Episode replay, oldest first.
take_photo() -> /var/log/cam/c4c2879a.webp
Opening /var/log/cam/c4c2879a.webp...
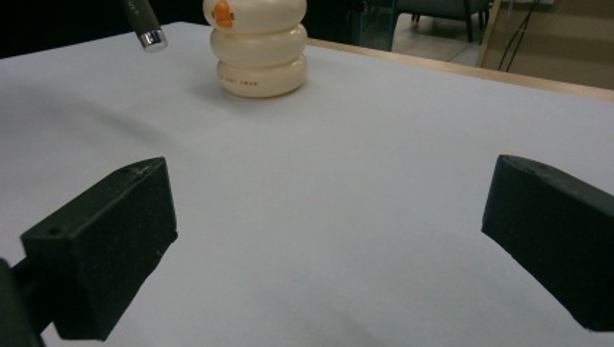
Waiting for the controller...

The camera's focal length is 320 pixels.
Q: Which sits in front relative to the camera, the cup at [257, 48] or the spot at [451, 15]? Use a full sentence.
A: Between the cup at [257, 48] and the spot at [451, 15], the one that comes first in depth is the cup at [257, 48].
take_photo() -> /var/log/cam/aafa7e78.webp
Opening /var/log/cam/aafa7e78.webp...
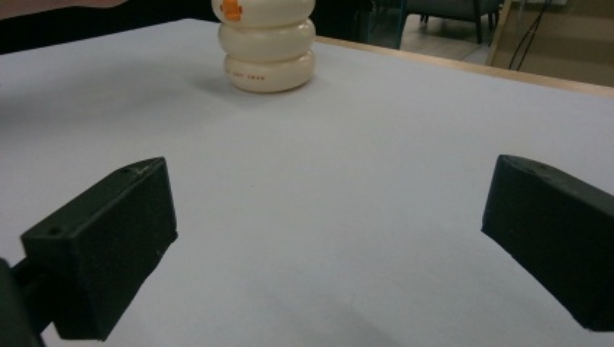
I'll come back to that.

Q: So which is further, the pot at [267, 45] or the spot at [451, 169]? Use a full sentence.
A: Of the pot at [267, 45] and the spot at [451, 169], the more distant from the viewpoint is the pot at [267, 45].
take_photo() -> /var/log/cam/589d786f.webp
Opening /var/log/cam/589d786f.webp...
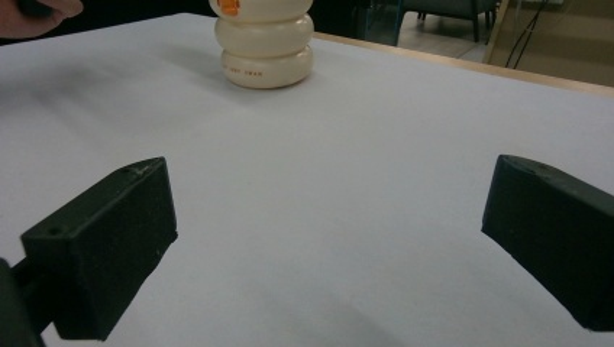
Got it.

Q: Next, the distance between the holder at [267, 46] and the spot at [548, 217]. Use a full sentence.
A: The Euclidean distance from the holder at [267, 46] to the spot at [548, 217] measures 11.0in.
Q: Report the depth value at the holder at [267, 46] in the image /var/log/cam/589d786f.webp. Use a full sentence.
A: Relative to the camera, the holder at [267, 46] in the image /var/log/cam/589d786f.webp sits at a depth of 11.8in.
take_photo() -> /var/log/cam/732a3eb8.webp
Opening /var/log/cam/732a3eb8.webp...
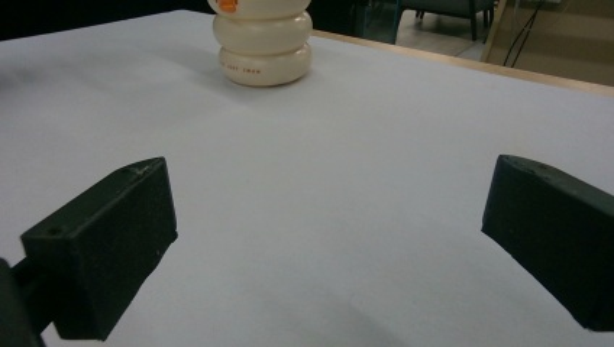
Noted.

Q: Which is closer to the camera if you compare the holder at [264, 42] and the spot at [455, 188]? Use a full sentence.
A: Looking at the holder at [264, 42] and the spot at [455, 188], what sits nearer the lens is the spot at [455, 188].
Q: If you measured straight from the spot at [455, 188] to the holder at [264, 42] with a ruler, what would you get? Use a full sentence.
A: The Euclidean distance from the spot at [455, 188] to the holder at [264, 42] measures 8.4in.
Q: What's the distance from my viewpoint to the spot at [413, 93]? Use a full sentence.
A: In this image, the depth of the spot at [413, 93] is roughly 12.4in.
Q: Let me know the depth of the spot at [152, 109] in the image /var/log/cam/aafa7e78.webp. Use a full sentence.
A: The spot at [152, 109] in the image /var/log/cam/aafa7e78.webp has a depth from the camera of 12.3in.
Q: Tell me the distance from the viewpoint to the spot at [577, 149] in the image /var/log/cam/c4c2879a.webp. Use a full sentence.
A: The camera is separated from the spot at [577, 149] in the image /var/log/cam/c4c2879a.webp by 9.4in.
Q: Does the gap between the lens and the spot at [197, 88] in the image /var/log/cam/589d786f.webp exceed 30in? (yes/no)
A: No.
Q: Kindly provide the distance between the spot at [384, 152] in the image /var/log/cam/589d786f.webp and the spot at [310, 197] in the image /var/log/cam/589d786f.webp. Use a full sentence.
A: The vector from the spot at [384, 152] in the image /var/log/cam/589d786f.webp to the spot at [310, 197] in the image /var/log/cam/589d786f.webp has a length of 2.9in.
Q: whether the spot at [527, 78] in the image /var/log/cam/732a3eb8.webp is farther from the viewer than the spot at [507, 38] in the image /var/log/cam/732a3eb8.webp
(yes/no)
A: No.
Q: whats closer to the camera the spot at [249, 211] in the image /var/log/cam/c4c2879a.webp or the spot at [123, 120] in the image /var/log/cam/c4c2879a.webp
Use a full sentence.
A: Measured from the camera, the closer of the spot at [249, 211] in the image /var/log/cam/c4c2879a.webp and the spot at [123, 120] in the image /var/log/cam/c4c2879a.webp is the spot at [249, 211] in the image /var/log/cam/c4c2879a.webp.
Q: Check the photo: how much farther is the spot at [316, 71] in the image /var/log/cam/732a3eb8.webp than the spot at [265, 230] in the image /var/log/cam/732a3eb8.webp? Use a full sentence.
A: The front-to-back separation from the spot at [265, 230] in the image /var/log/cam/732a3eb8.webp back to the spot at [316, 71] in the image /var/log/cam/732a3eb8.webp is 7.6in.
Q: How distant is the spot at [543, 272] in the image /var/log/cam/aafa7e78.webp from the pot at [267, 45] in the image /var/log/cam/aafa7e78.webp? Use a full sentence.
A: Going straight from the pot at [267, 45] in the image /var/log/cam/aafa7e78.webp to the spot at [543, 272] in the image /var/log/cam/aafa7e78.webp covers 11.3in.
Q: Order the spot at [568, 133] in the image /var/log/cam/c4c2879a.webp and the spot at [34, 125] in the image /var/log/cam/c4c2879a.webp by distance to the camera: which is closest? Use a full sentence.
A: In the depth comparison of the spot at [568, 133] in the image /var/log/cam/c4c2879a.webp and the spot at [34, 125] in the image /var/log/cam/c4c2879a.webp, the closer one is the spot at [568, 133] in the image /var/log/cam/c4c2879a.webp.
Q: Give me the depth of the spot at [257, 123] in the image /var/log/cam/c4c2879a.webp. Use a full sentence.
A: The distance between the lens and the spot at [257, 123] in the image /var/log/cam/c4c2879a.webp is 11.5in.
